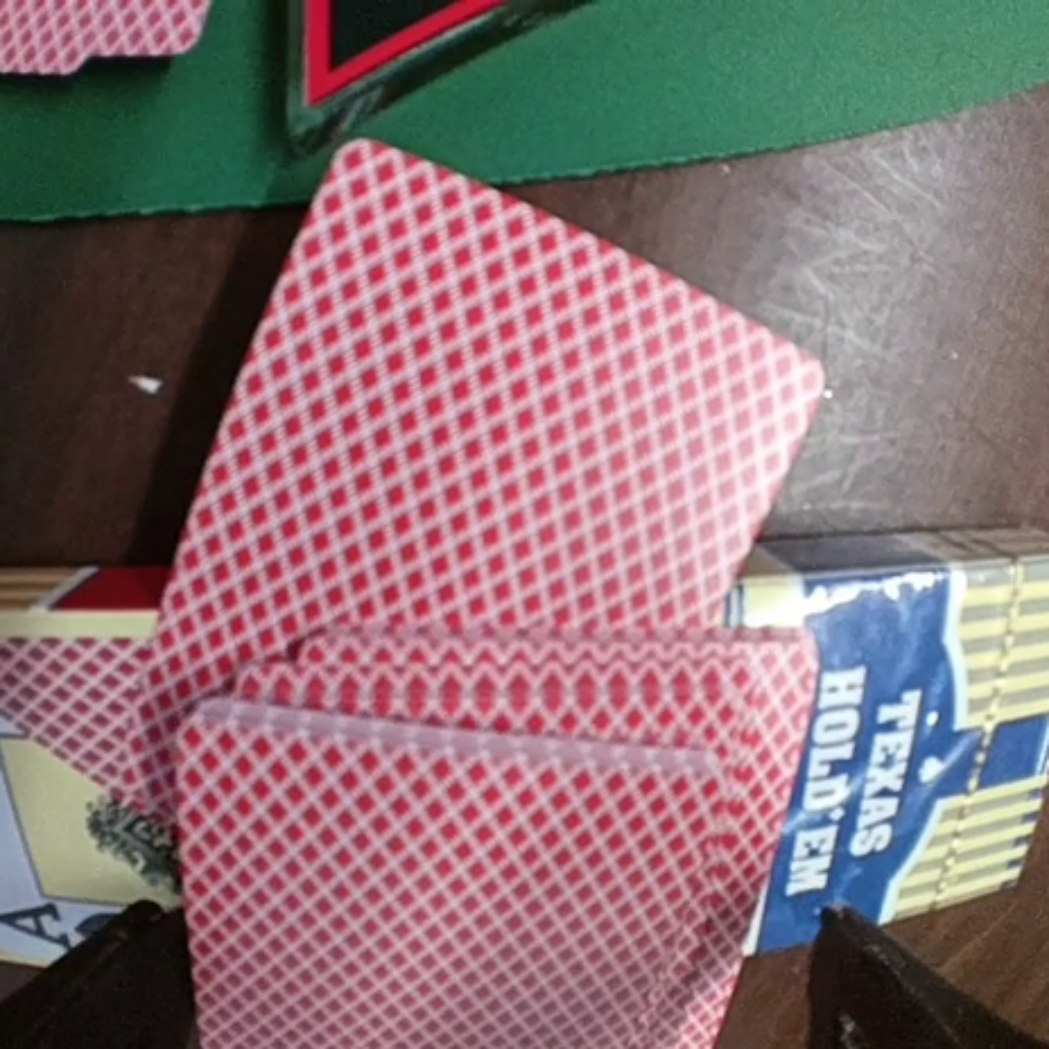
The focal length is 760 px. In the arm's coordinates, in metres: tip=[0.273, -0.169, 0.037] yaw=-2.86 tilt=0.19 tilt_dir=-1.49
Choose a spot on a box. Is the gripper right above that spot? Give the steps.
Box: pixel (946, 631)
Where the gripper would land: (493, 959)
Error right in the picture ≈ 0.065 m
Error up in the picture ≈ 0.043 m
Picture right, in the arm's axes = (cos(yaw), sin(yaw)) = (cos(-2.86), sin(-2.86)) = (-0.961, -0.278)
Picture up, in the arm's axes = (-sin(yaw), cos(yaw)) = (0.278, -0.961)
Move = error right × picture right + error up × picture up = 0.065 × (-0.961, -0.278) + 0.043 × (0.278, -0.961) = (-0.051, -0.059) m
Goal = tip + move = (0.273, -0.169) + (-0.051, -0.059) = (0.222, -0.228) m
Length of the move = √((-0.051)² + (-0.059)²) = 0.078 m
Lined up (within 0.02 m)? 0.078 ≥ 0.02, so no
